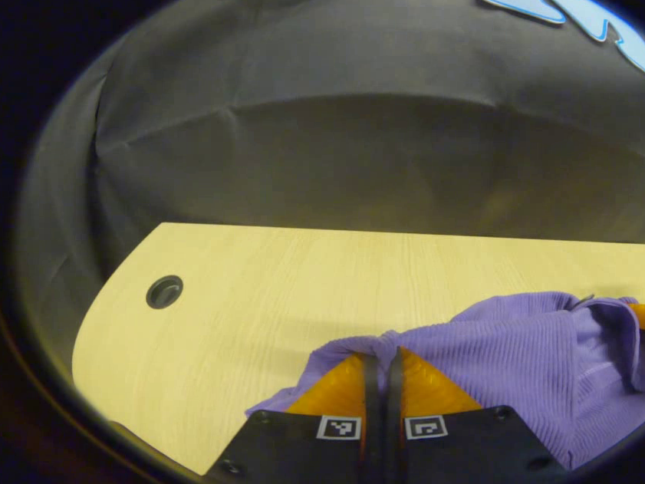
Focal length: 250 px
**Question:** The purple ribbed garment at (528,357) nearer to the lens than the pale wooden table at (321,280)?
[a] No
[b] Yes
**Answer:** b

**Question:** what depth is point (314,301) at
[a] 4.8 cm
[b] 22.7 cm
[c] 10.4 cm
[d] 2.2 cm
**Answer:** b

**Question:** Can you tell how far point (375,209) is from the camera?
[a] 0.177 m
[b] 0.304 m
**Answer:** b

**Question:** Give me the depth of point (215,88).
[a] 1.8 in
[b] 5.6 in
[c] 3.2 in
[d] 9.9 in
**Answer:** d

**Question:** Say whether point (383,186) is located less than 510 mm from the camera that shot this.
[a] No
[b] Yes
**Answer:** b

